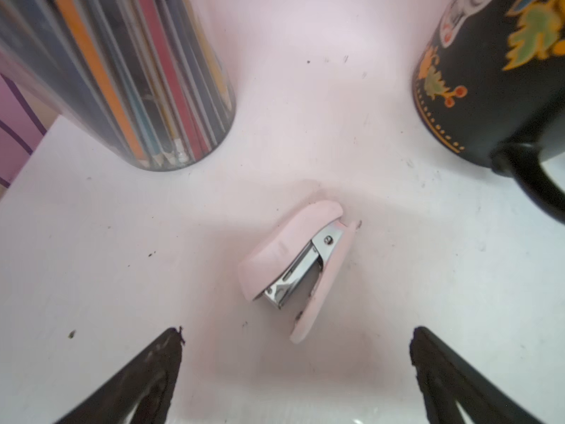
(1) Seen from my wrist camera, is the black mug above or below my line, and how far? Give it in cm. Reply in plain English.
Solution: Viewed through the wrist-mounted camera, the black mug is displaced vertically from the gripper's boresight by 8.9 cm up.
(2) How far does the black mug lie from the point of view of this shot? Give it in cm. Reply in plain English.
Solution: Seen from the camera, the black mug lies at a depth of 9.7 cm.
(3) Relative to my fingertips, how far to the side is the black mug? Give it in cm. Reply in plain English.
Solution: The lateral shift required before the jaws line up with the black mug is 9.5 cm to the right.
